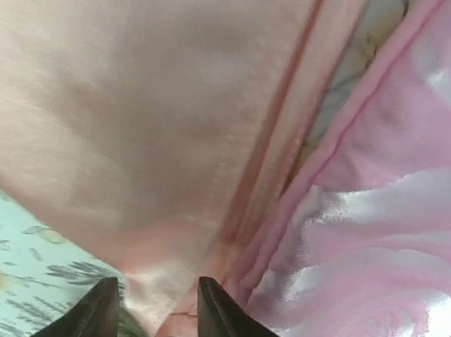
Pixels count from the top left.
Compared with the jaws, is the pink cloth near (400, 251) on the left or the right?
Right
